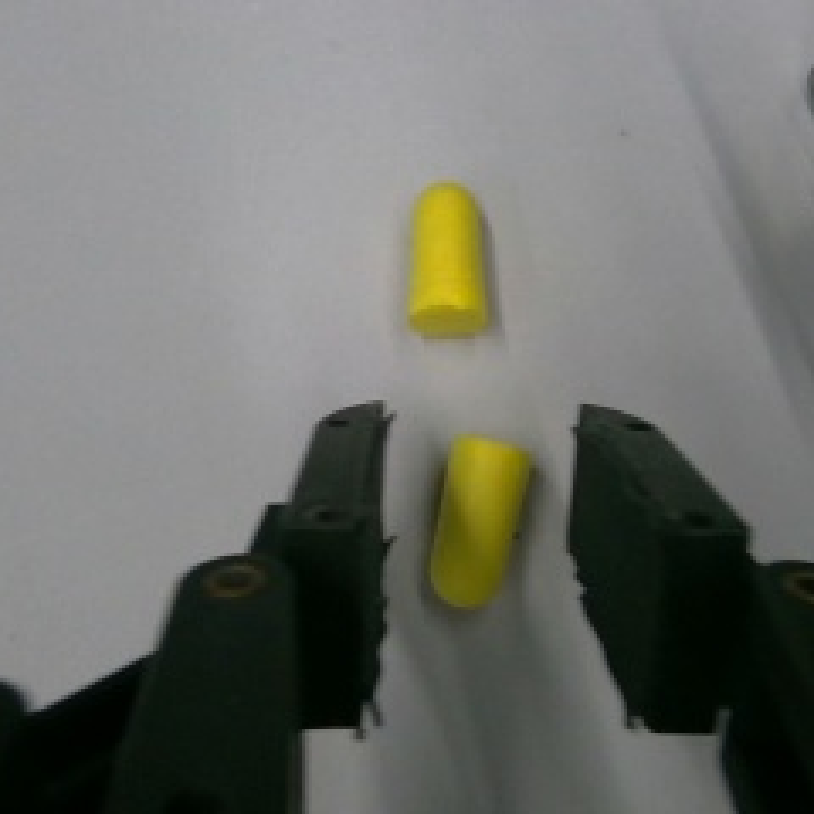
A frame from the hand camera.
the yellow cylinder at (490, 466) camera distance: 4.2 in
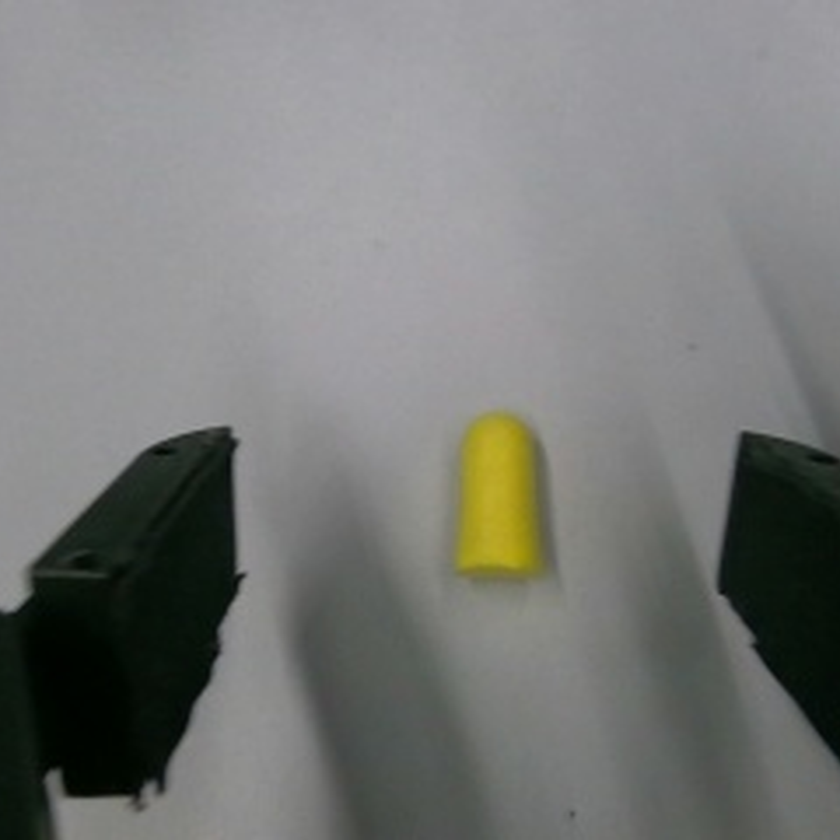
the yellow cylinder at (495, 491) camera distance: 4.3 in
